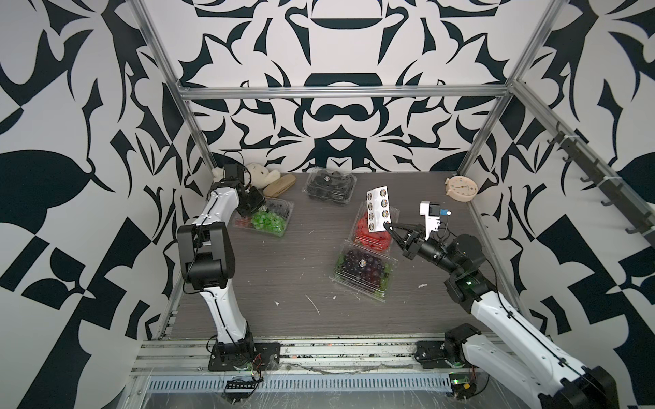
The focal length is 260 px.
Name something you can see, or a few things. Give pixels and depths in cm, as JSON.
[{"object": "beige alarm clock", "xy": [459, 188], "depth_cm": 113.9}, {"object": "empty stacked clamshell boxes", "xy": [323, 182], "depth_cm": 109.0}, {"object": "purple grape clamshell box", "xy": [370, 273], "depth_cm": 84.2}]
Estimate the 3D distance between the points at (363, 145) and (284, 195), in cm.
42.1
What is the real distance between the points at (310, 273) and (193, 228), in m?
0.482
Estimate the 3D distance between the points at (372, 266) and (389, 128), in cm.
58.6
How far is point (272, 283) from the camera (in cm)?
89.6
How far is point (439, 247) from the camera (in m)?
0.625
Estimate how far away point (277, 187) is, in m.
1.133
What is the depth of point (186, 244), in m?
0.520
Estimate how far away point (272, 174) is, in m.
1.140
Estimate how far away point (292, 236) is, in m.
1.021
